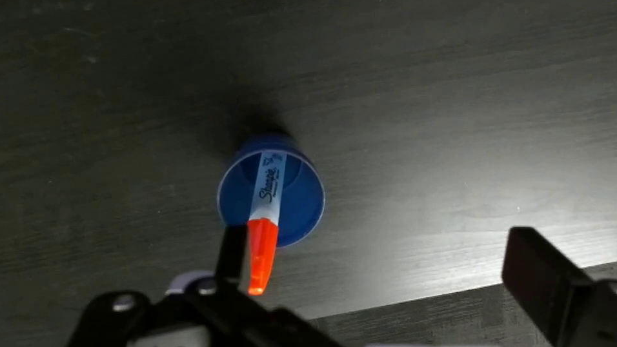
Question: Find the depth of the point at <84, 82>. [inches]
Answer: 14.5

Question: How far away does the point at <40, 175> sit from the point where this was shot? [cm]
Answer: 39.0

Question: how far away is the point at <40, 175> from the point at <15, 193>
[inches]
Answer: 1.1

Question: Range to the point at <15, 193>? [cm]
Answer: 39.3

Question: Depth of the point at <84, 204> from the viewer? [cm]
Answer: 40.2

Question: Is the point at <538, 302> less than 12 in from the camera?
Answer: Yes.

